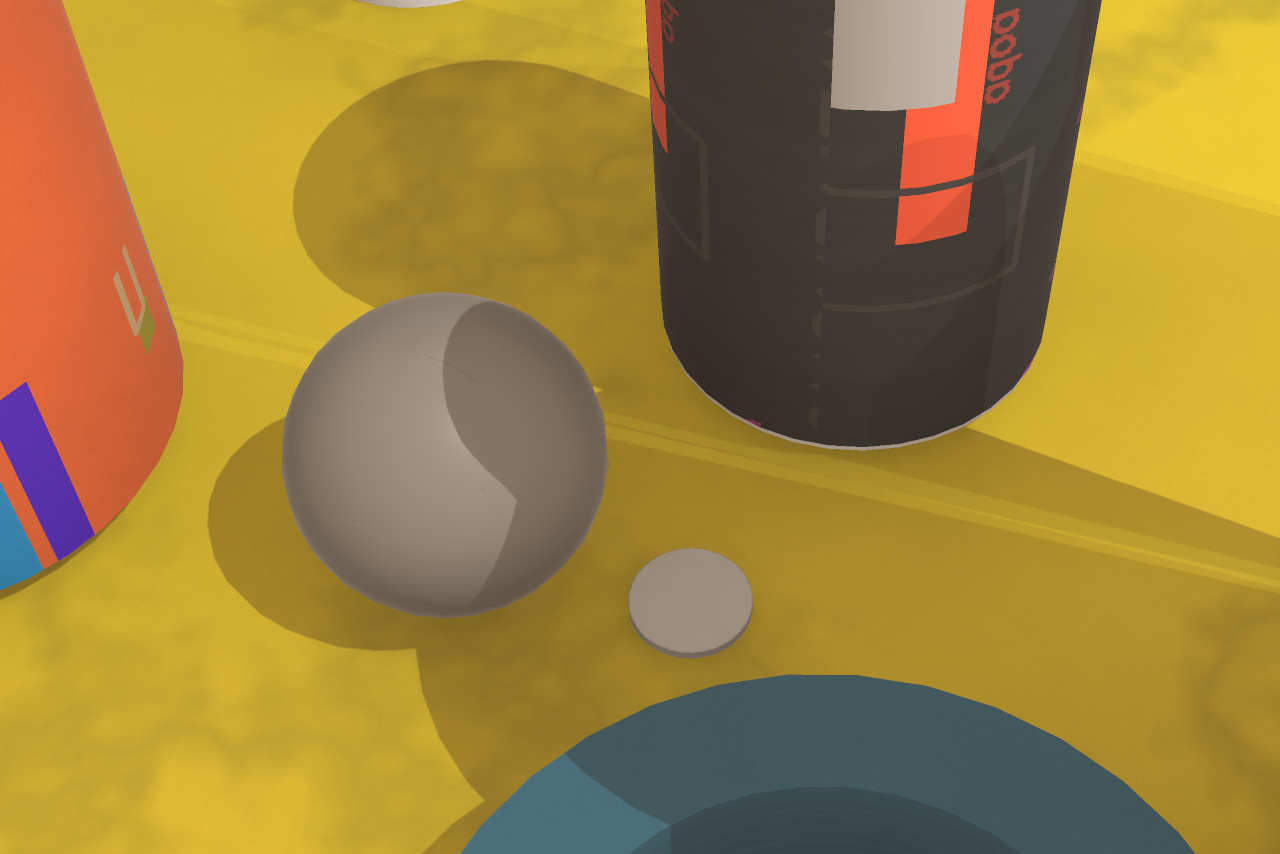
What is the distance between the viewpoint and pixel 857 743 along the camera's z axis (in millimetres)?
263

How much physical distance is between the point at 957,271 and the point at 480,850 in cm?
10.9

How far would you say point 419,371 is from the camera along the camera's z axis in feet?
0.904

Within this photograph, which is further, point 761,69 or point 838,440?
point 838,440

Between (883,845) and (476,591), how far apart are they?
0.068 m

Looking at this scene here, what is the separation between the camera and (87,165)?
28.4 centimetres

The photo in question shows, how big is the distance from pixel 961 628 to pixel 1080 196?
0.320 feet

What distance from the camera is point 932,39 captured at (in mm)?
253

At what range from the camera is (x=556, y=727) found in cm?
29.5

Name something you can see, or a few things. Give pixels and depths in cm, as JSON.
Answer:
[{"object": "ball", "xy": [444, 455], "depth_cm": 27.2}]

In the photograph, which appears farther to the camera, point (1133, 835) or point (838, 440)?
point (838, 440)

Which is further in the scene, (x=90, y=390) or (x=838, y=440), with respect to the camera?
(x=838, y=440)

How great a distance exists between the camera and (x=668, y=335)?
13.17 inches

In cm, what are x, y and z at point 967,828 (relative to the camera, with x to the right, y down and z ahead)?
(4.3, 5.3, 25.7)

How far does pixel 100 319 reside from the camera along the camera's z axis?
294 millimetres

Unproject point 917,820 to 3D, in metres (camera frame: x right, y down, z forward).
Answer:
(0.037, 0.052, 0.262)

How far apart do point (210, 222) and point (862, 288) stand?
0.137 metres

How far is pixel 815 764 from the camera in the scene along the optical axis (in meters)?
0.262
